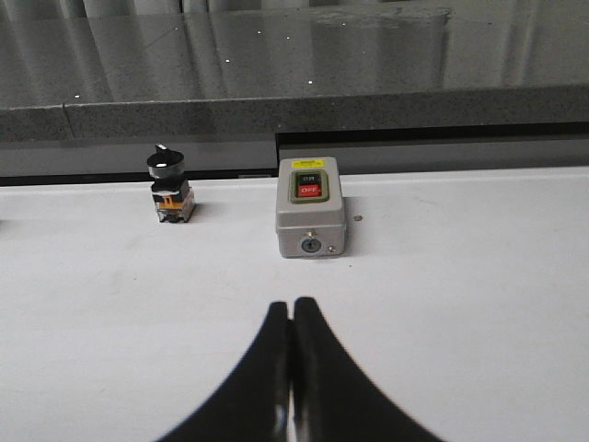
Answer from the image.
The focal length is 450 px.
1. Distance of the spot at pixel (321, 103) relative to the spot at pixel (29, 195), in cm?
34.7 cm
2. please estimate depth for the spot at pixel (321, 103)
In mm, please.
I'd estimate 466 mm.
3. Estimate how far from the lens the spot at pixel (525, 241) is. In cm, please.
Looks like 39.4 cm.
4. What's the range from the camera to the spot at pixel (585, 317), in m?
Roughly 0.318 m from the viewpoint.
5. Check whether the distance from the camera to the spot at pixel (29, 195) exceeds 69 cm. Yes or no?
No
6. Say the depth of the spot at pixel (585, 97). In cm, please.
About 44.7 cm.
